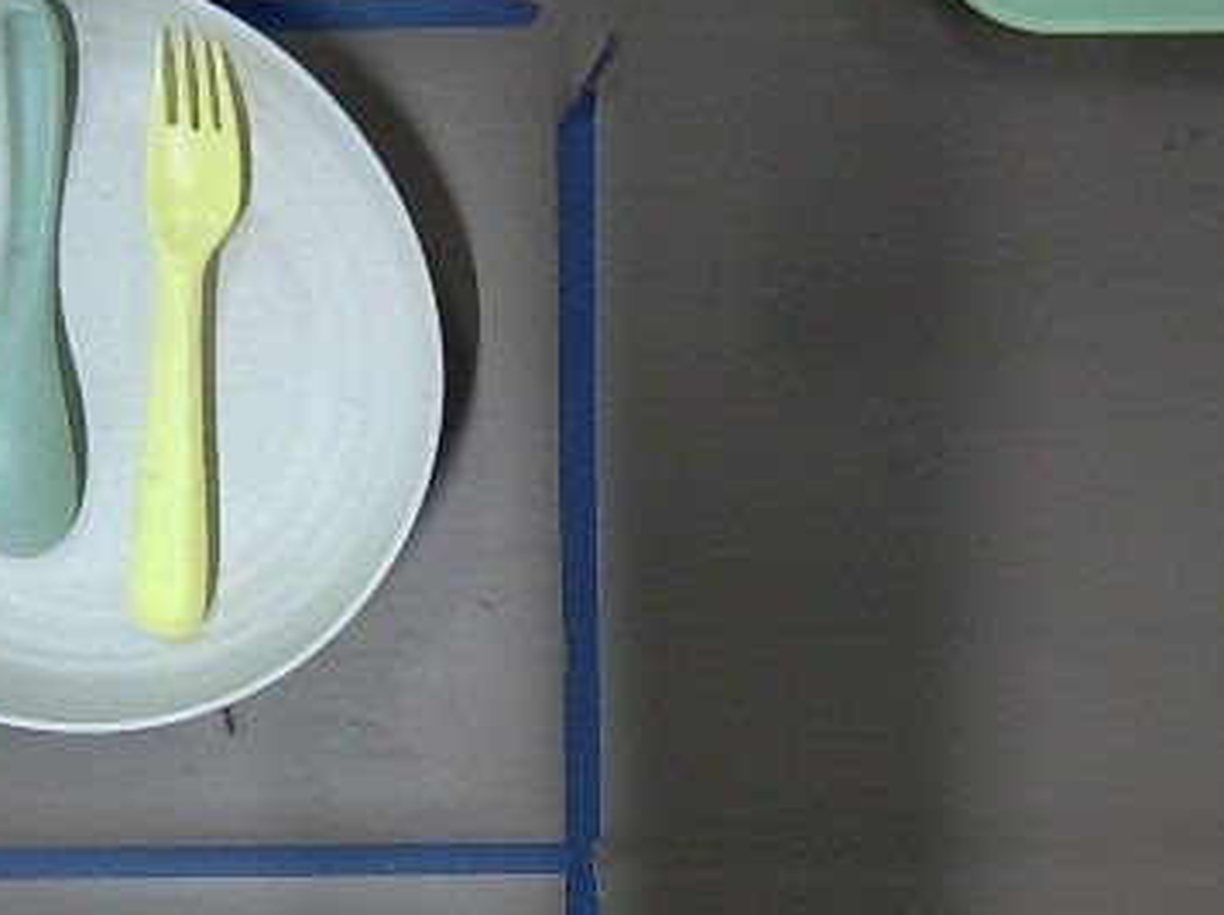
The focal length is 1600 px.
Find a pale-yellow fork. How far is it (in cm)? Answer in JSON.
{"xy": [176, 371], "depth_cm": 43.0}
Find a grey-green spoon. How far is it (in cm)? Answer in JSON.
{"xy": [18, 354], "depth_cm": 43.0}
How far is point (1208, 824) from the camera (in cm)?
47.2
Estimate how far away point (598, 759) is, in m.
0.468
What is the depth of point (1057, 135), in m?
0.422
